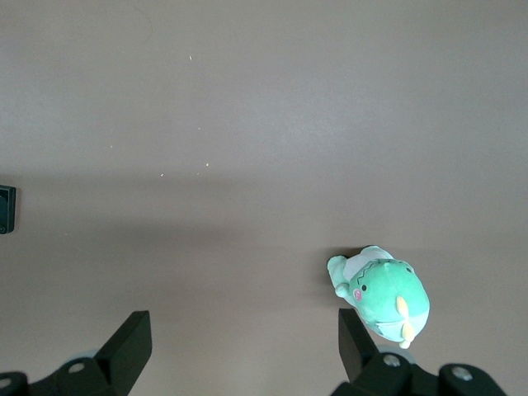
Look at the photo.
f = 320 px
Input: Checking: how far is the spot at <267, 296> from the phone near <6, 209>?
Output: 19.1 inches
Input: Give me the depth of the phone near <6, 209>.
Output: 21.5 inches
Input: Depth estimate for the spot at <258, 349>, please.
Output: 24.3 inches
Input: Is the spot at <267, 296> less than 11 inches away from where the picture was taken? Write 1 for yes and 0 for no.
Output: 0
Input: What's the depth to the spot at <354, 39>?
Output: 20.9 inches
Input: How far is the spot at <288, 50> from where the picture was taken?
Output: 20.9 inches
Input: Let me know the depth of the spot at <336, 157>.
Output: 22.1 inches
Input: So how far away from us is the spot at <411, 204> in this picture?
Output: 22.8 inches
